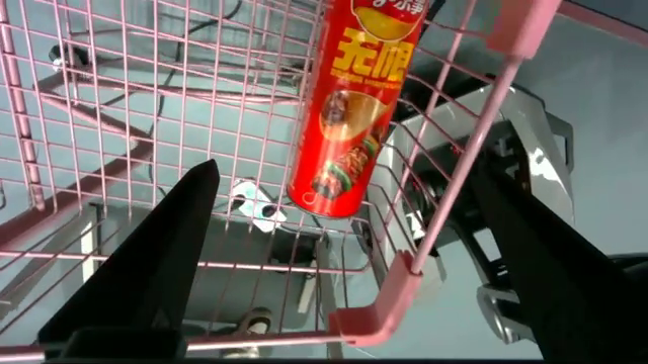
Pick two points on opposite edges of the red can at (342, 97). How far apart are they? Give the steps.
True size ~ 6.0 cm
Opposite edges: (312, 88), (392, 113)
Size in pixels = sqrt((392 - 312)**2 + (113 - 88)**2) = 84 px
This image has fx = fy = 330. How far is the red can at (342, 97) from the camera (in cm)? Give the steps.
Depth = focal length * true size / size in pixels = 330 * 6.0 / 84 = 23.6 cm
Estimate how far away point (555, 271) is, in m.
0.08
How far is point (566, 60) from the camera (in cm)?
83.3
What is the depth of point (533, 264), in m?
0.09
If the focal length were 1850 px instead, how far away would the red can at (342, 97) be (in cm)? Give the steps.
Depth = focal length * true size / size in pixels = 1850 * 6.0 / 84 = 132.1 cm
